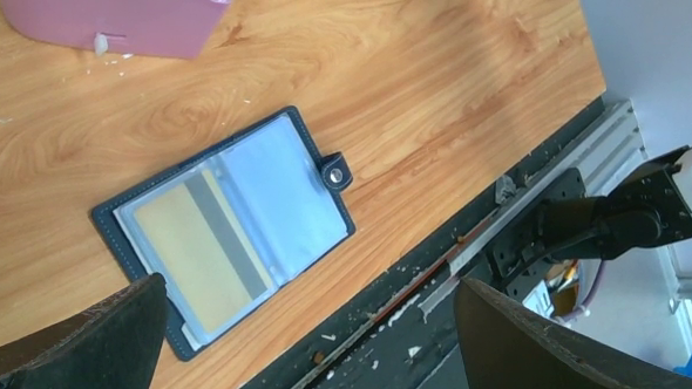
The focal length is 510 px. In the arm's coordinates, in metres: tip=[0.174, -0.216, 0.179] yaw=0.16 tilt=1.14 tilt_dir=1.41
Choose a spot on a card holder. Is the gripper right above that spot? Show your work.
Card holder: at (235, 219)
Where the gripper would land: (140, 291)
Offset right in the image ≈ 0.053 m
Offset up in the image ≈ 0.045 m
Image right, in the arm's axes = (cos(yaw), sin(yaw)) = (cos(0.16), sin(0.16)) = (0.987, 0.159)
Image up, in the arm's axes = (-sin(yaw), cos(yaw)) = (-0.159, 0.987)
Move = offset right × image right + offset up × image up = 0.053 × (0.987, 0.159) + 0.045 × (-0.159, 0.987) = (0.045, 0.053) m
New position = tip + move = (0.174, -0.216) + (0.045, 0.053) = (0.219, -0.163) m
Distance to move = √(0.045² + 0.053²) = 0.070 m
Lined up (within 0.02 m)? 0.070 ≥ 0.02, so no
